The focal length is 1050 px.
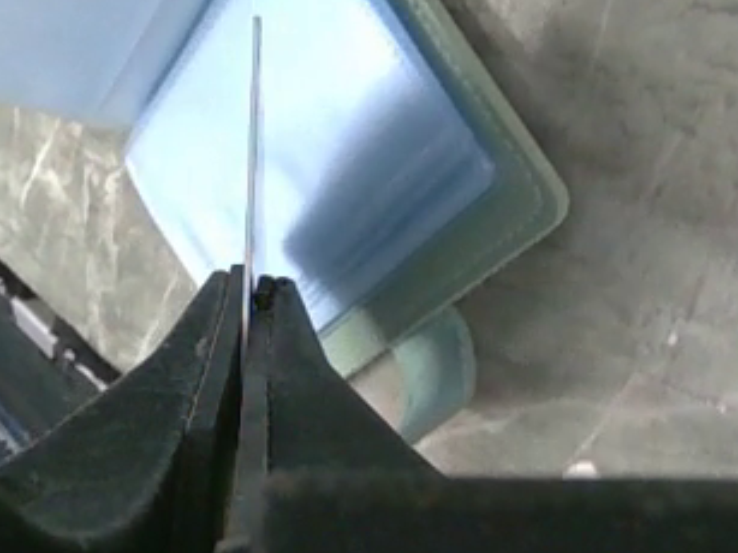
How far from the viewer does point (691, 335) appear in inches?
6.64

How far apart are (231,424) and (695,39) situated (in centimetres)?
9.4

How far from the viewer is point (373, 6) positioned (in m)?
0.176

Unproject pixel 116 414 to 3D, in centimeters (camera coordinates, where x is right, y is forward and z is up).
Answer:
(-2.2, 9.2, -1.2)

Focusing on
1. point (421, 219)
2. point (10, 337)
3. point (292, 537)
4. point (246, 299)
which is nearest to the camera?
point (292, 537)

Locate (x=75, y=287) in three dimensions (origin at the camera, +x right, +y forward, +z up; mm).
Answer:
(-93, 326, -3)

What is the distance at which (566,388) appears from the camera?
0.626 feet

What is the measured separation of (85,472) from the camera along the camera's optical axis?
0.077m

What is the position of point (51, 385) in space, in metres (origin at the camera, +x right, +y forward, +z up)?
(-0.111, 0.362, -0.038)

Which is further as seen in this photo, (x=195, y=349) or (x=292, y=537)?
(x=195, y=349)

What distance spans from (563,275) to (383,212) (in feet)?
0.112

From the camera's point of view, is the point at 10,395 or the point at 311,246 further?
the point at 10,395

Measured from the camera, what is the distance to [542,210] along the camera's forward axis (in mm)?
174

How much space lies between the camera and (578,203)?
0.175 meters

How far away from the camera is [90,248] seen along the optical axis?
0.310 m

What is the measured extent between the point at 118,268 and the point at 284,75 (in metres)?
0.123

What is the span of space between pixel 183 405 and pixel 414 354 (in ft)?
0.361

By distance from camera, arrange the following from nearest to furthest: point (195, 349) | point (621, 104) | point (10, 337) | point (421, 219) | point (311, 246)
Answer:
1. point (195, 349)
2. point (621, 104)
3. point (421, 219)
4. point (311, 246)
5. point (10, 337)

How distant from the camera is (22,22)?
20.9cm

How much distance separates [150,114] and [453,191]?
0.086 meters

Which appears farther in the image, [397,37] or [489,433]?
[489,433]

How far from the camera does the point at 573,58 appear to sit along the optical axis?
16.6cm

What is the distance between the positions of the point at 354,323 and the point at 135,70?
75mm
